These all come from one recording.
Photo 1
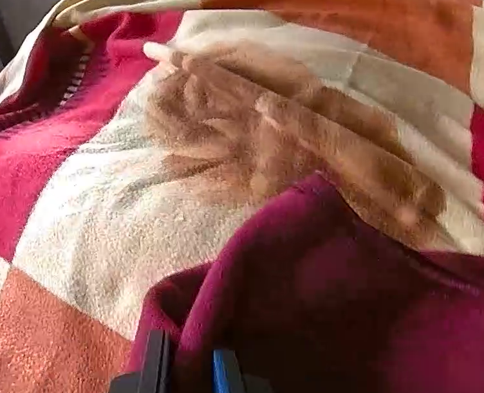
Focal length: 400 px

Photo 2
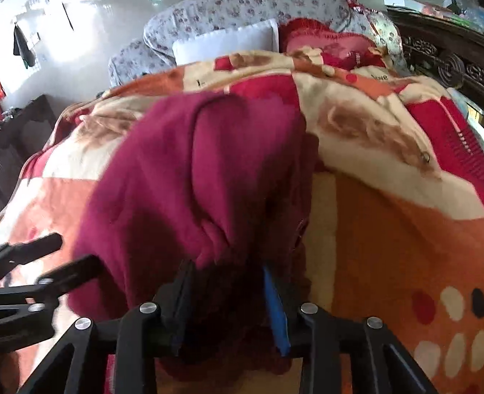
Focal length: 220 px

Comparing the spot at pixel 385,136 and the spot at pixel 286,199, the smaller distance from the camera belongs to the spot at pixel 286,199.
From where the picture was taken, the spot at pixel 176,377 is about 0.111 m away.
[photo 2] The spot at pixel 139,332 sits 0.056 m from the camera.
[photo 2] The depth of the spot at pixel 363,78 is 0.402 m.
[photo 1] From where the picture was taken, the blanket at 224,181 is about 0.202 m away.
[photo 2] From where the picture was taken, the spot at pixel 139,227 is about 0.133 m away.
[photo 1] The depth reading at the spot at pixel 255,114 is 0.235 m.
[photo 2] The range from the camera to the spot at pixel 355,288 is 0.141 m.
